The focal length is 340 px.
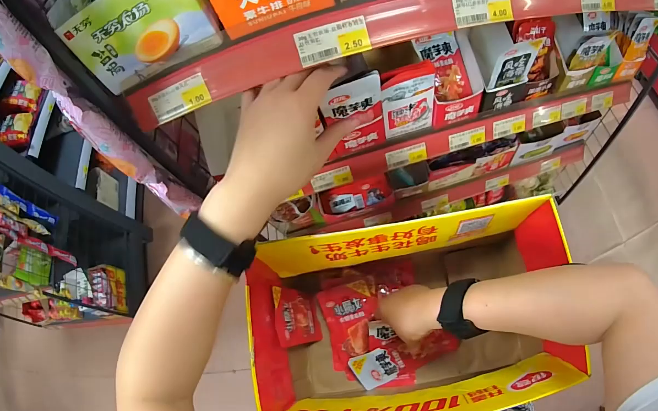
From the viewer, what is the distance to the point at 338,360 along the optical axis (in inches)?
18.70

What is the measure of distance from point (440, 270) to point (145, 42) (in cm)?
47.9

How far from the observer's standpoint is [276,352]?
350 millimetres

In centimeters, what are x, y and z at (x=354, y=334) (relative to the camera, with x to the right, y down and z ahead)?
(3.6, 19.2, 47.9)

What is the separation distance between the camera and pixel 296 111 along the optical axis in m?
0.246

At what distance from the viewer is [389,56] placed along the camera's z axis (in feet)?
1.705

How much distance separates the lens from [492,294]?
0.277m

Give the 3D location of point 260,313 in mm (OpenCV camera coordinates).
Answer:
(-74, 116, 345)

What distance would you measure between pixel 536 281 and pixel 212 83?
0.342 metres

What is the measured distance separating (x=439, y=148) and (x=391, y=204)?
0.224 m

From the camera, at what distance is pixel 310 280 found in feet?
1.674

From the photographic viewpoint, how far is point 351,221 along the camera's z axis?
69.4cm

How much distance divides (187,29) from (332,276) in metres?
0.398

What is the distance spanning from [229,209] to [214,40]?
14.1 cm

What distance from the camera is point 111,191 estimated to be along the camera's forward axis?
1223 millimetres

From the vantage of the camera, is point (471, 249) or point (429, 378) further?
point (471, 249)

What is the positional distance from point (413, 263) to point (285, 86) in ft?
1.164

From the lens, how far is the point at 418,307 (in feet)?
1.137

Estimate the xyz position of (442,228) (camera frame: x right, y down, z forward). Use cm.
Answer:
(12.2, 2.5, 35.0)
